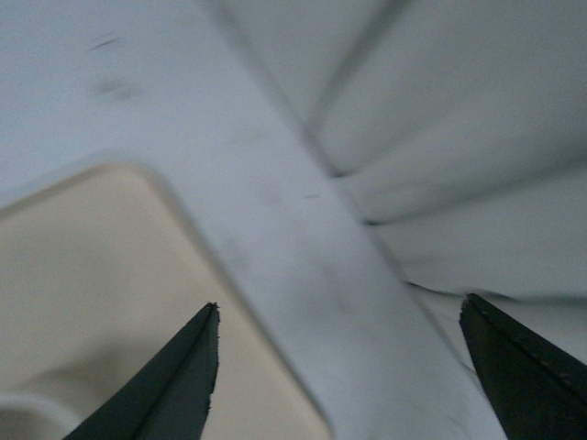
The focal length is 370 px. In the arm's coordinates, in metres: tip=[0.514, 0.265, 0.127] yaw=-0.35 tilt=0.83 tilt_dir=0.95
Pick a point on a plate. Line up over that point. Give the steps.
Plate: at (91, 274)
Spot straight below the gripper: (233, 316)
Gap right in the picture ~ -0.099 m
Gap up in the picture ~ 0.026 m
Picture right, in the arm's axes = (cos(yaw), sin(yaw)) = (cos(-0.35), sin(-0.35)) = (0.939, -0.343)
Picture up, in the arm's axes = (-sin(yaw), cos(yaw)) = (0.343, 0.939)
Move = gap right * picture right + gap up * picture up = -0.099 * (0.939, -0.343) + 0.026 * (0.343, 0.939) = (-0.084, 0.058) m
Target = tip + move = (0.514, 0.265) + (-0.084, 0.058) = (0.430, 0.323) m
Length of the move = sqrt((-0.084)**2 + 0.058**2) = 0.102 m
Lined up to begin with (within 0.02 m)? 0.102 >= 0.02, so no
